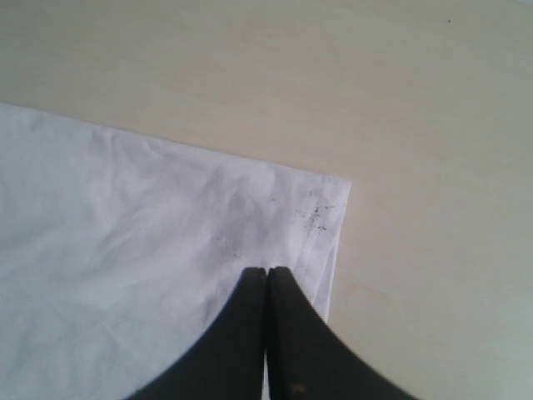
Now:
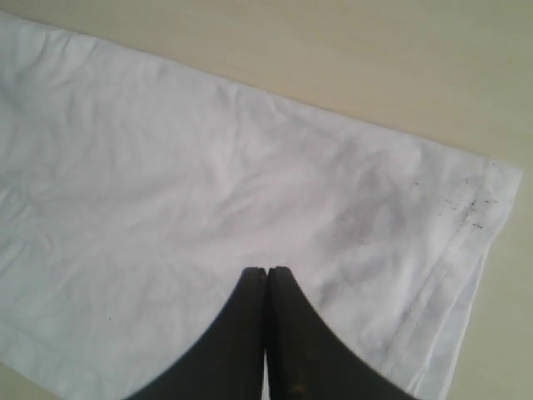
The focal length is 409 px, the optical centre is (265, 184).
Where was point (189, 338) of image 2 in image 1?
[76, 377]
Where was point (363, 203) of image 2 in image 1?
[234, 223]
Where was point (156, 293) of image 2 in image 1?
[39, 338]
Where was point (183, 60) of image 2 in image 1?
[58, 111]
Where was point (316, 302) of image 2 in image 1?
[199, 319]
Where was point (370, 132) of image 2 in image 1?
[234, 163]
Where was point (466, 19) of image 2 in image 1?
[299, 71]
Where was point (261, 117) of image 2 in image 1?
[137, 156]
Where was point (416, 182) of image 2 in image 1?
[276, 201]
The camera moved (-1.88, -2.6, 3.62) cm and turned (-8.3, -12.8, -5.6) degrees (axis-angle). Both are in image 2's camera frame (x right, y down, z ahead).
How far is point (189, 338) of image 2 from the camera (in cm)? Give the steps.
In image 1: (76, 377)
Lens distortion: small
Without the rotation = (76, 377) rotated by (8.3, 12.8, 5.6) degrees = (172, 285)
Shift in y = 285 − 338 = -53 px
Pixels from centre = 285 − 184 = 101 px
Depth = (focal length × move down − pixels from centre × move ahead) / shift = (409 × (-2.6) − 101 × 3.62) / (-53) = (-1063.4 − 365.62) / (-53) = -1429.02 / (-53) = 27.0 cm
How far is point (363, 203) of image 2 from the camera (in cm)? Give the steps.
In image 1: (234, 223)
Lens distortion: small
Without the rotation = (234, 223) rotated by (8.3, 12.8, 5.6) degrees = (325, 165)
Shift in x = 325 − 363 = -38 px
Pixels from centre = 325 − 265 = 60 px
Depth = (focal length × move right − pixels from centre × move ahead) / shift = (409 × (-1.88) − 60 × 3.62) / (-38) = (-768.92 − 217.2) / (-38) = -986.12 / (-38) = 26.0 cm
